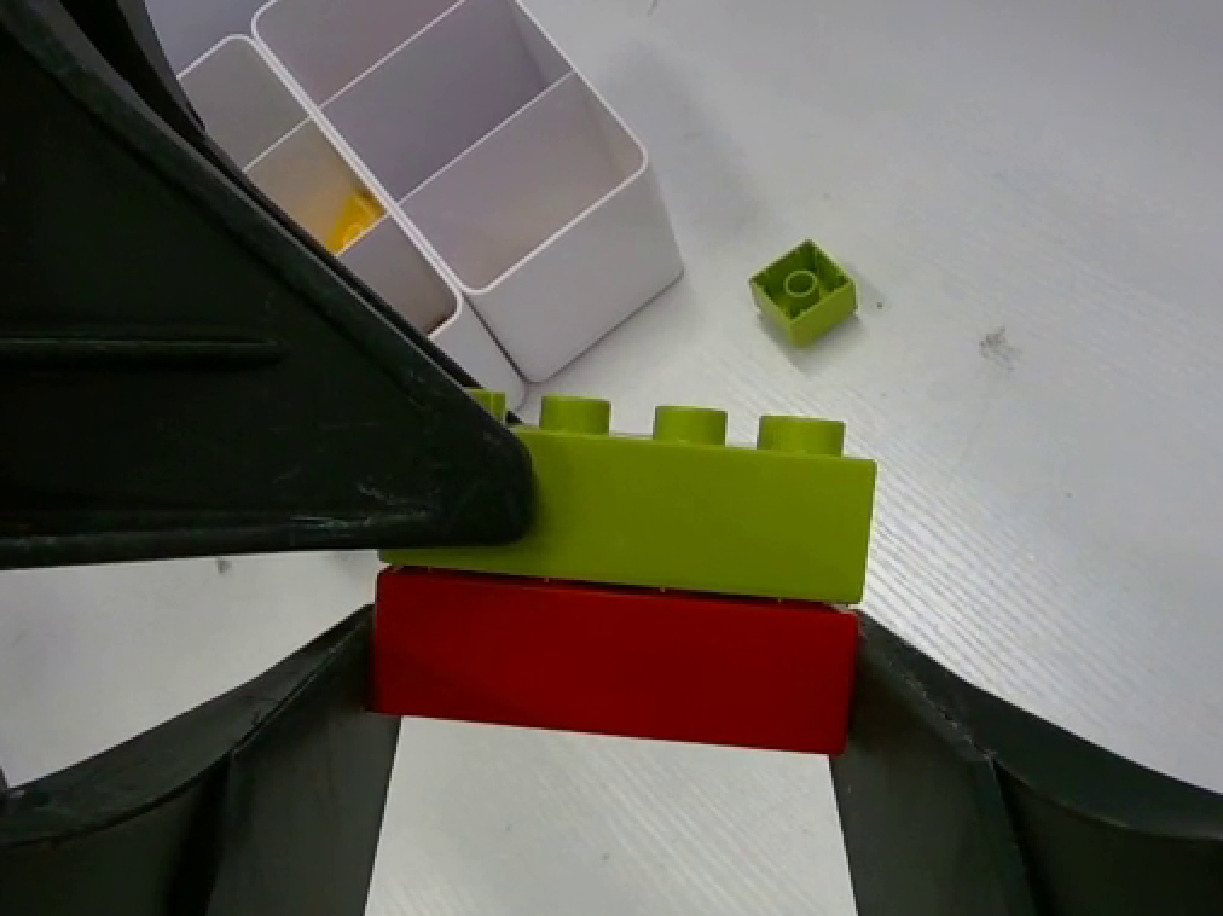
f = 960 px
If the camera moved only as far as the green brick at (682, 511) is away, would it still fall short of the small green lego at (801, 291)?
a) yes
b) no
a
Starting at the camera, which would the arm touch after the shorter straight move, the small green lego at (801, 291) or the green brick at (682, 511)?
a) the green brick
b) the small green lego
a
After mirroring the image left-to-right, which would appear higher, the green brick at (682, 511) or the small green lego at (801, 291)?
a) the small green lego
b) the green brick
a
